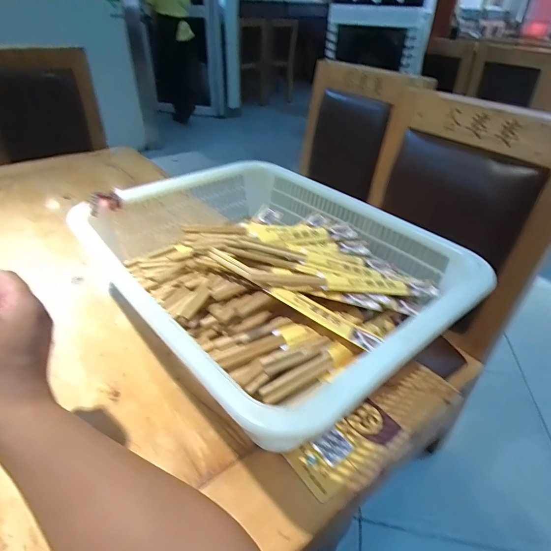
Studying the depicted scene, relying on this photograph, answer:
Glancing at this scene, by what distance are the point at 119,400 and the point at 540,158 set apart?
2.573 ft

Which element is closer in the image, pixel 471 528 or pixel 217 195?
pixel 217 195

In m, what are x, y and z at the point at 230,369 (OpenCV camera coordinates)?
(-0.048, 0.100, 0.394)

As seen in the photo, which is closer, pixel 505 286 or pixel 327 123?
pixel 505 286

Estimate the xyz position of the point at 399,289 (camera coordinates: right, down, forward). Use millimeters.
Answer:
(150, 17, 444)

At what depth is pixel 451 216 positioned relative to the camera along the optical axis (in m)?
0.80

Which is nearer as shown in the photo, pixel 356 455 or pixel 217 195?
pixel 356 455

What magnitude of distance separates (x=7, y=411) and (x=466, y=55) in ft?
8.62

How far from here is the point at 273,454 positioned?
1.166 ft

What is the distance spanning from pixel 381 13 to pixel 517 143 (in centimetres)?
173.0

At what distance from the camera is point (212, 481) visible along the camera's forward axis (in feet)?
1.10

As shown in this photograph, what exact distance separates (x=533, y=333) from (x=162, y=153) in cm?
223.9

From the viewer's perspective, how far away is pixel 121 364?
44.3 cm

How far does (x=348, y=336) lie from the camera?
0.41 meters

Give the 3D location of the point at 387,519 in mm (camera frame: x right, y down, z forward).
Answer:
(314, 684, 1031)

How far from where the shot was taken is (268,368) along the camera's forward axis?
385mm

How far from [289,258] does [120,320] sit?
24.0 cm

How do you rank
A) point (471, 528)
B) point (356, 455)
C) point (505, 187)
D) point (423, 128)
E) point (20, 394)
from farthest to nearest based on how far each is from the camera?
1. point (471, 528)
2. point (423, 128)
3. point (505, 187)
4. point (356, 455)
5. point (20, 394)

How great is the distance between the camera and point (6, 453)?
0.761 ft

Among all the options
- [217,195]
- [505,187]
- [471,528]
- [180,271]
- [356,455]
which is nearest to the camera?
[356,455]

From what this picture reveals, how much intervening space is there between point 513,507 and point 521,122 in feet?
3.43

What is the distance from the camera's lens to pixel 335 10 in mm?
2030

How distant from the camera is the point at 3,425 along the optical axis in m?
0.23
